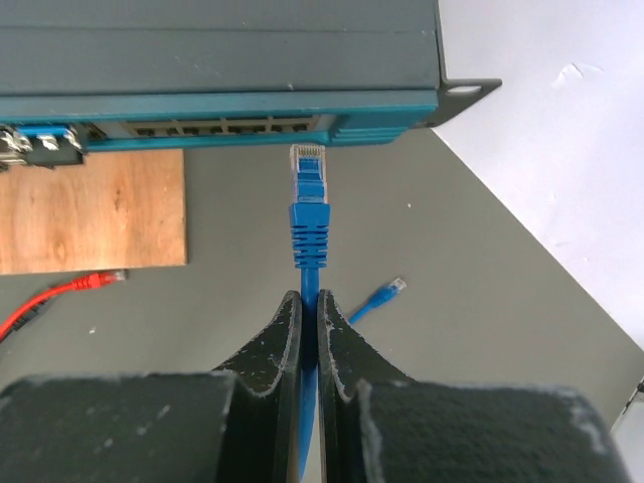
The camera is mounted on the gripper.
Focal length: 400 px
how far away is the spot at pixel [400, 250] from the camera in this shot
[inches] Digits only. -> 17.2
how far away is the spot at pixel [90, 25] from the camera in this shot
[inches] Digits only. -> 3.7
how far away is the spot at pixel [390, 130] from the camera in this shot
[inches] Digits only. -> 5.3
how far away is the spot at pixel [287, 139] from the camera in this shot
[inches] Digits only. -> 5.7
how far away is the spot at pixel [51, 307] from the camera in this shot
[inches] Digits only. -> 14.1
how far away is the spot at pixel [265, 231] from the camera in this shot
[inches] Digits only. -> 15.9
